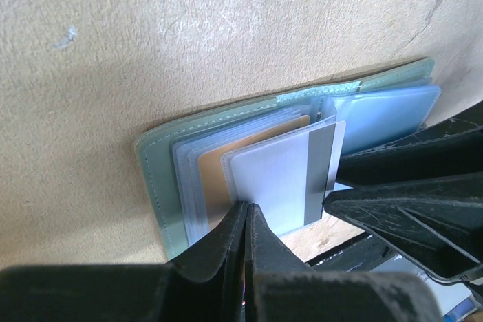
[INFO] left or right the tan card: left
